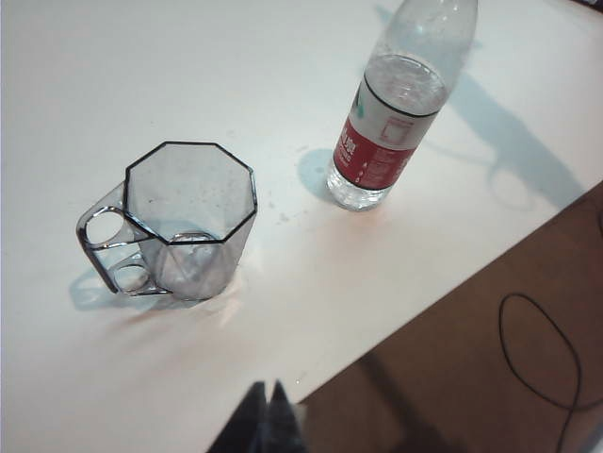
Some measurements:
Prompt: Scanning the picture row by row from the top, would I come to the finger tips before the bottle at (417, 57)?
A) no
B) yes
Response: A

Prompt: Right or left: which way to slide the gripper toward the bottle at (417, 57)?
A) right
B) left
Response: A

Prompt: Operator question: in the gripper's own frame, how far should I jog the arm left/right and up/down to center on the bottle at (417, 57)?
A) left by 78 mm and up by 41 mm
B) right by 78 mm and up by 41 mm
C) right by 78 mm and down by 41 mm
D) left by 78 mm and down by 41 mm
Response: B

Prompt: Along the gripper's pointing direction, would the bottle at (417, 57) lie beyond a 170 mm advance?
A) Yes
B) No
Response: A

